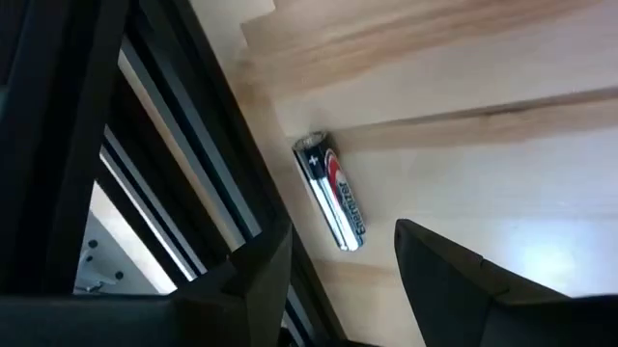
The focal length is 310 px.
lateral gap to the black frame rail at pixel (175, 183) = Left: 7.4 cm.
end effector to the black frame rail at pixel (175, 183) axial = 3.8 cm.
